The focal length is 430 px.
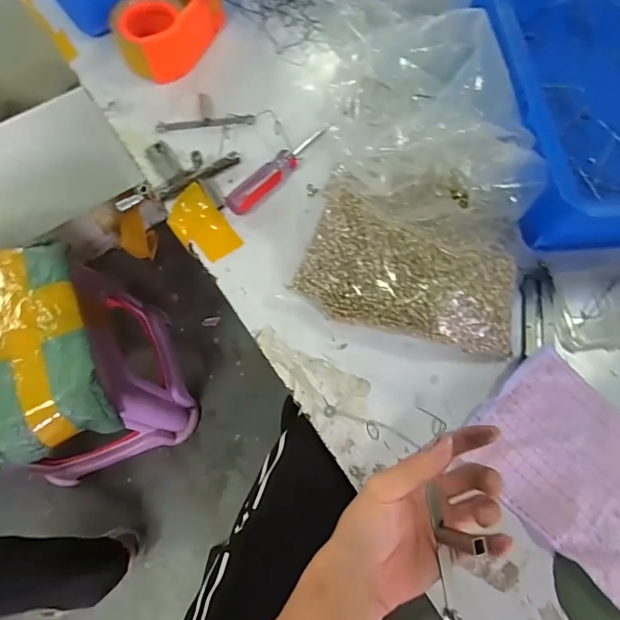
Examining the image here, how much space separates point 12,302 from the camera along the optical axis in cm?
66.8

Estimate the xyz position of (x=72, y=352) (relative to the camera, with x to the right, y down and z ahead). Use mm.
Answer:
(-357, 64, 643)

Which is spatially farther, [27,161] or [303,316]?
[27,161]

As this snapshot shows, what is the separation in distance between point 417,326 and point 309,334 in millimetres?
109

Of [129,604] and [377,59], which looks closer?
[377,59]

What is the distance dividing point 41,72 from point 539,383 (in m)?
1.370

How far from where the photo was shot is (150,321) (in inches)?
39.65

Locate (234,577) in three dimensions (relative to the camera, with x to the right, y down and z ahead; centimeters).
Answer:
(-6.8, 23.9, 38.3)

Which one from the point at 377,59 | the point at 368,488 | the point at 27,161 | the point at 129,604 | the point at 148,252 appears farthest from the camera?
the point at 148,252

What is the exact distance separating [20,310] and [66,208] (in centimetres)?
26.2

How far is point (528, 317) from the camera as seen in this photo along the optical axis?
0.453m

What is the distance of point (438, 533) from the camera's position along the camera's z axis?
30.9 centimetres

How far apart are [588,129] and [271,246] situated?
0.411 metres

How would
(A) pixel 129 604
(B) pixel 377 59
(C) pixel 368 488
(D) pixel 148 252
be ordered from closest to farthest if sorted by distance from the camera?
(C) pixel 368 488, (B) pixel 377 59, (A) pixel 129 604, (D) pixel 148 252

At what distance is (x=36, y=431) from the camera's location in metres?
0.635

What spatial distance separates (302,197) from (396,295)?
0.574 feet

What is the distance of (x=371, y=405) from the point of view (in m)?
0.422

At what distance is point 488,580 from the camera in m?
0.374

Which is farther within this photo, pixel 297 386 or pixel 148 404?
pixel 148 404

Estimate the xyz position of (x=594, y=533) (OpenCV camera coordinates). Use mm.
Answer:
(253, 199, 384)

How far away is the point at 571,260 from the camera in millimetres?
468

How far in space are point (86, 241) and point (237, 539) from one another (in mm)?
969

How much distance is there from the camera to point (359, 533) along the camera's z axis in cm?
29.9
